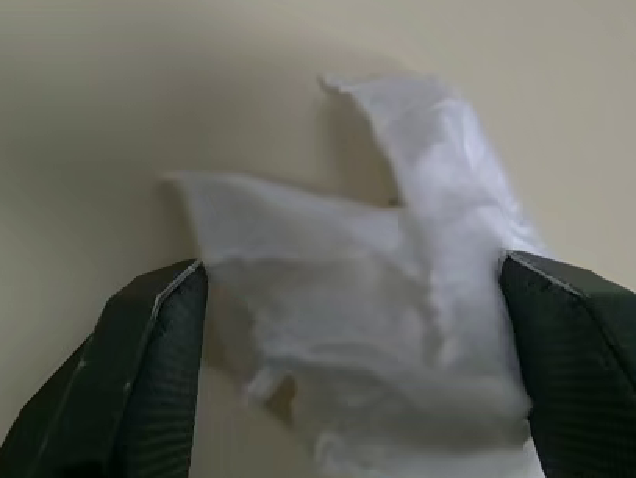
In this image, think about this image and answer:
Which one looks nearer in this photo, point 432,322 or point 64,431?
point 64,431

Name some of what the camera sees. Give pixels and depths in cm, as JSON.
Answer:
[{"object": "crumpled white tissue", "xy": [383, 330], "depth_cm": 8.8}]

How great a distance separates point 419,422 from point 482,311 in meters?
0.02

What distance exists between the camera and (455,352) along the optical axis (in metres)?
0.09

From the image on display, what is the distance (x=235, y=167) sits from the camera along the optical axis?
0.385ft

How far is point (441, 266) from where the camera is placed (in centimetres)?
9.4

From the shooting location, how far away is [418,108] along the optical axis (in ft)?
0.39

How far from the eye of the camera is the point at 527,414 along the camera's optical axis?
0.09m

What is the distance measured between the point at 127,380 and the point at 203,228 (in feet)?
0.14

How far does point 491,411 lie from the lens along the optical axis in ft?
0.28

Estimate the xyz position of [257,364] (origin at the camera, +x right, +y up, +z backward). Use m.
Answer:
(-0.009, -0.019, -0.091)

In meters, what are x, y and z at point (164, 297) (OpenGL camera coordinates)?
(-0.019, -0.007, -0.078)

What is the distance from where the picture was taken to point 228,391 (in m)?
0.09

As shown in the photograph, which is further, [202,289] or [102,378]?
[202,289]

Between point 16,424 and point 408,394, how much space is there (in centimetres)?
4.9

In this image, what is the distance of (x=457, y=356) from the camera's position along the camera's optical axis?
3.40 inches

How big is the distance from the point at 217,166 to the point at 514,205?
55 millimetres
